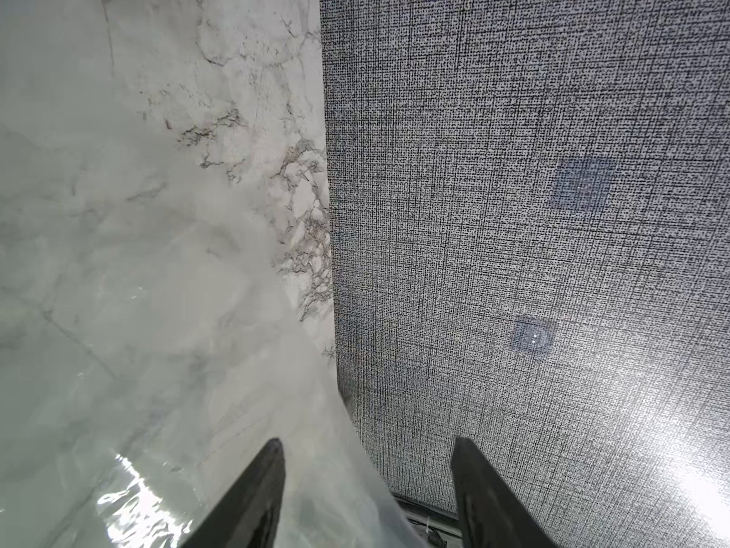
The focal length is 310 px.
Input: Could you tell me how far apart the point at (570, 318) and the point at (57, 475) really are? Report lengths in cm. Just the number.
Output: 57.9
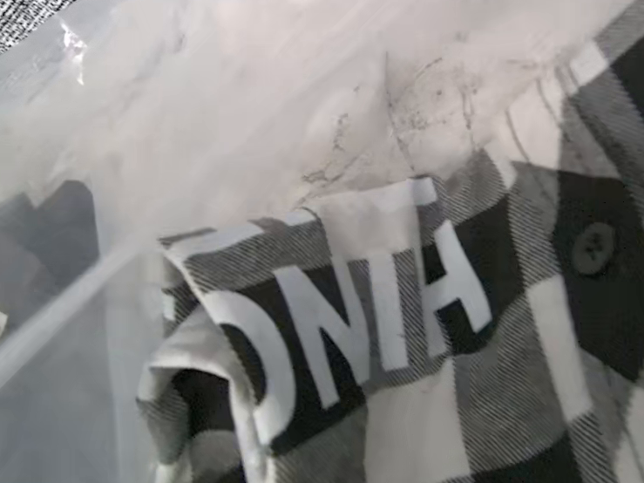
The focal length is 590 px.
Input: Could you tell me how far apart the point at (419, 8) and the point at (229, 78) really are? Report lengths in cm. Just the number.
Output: 12.2
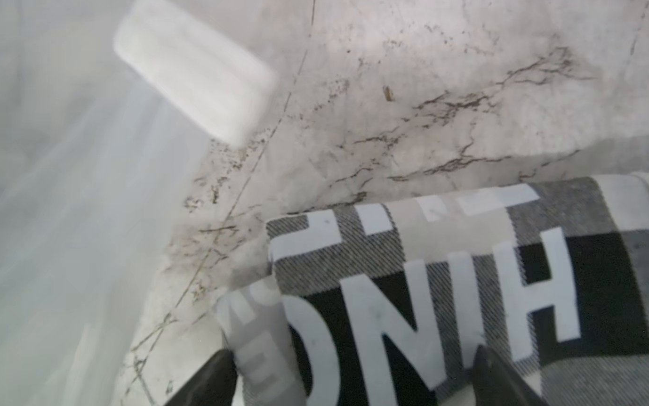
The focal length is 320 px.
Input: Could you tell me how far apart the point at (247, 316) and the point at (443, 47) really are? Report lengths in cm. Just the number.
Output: 11.3
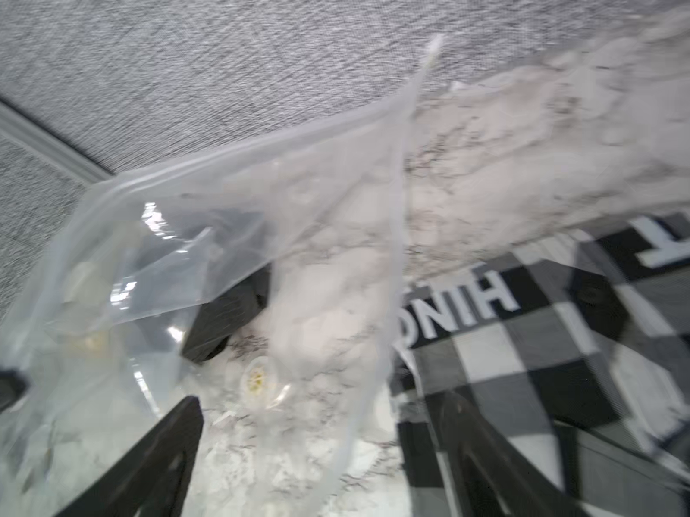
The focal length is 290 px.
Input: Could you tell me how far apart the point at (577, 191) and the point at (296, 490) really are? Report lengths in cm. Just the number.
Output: 36.8
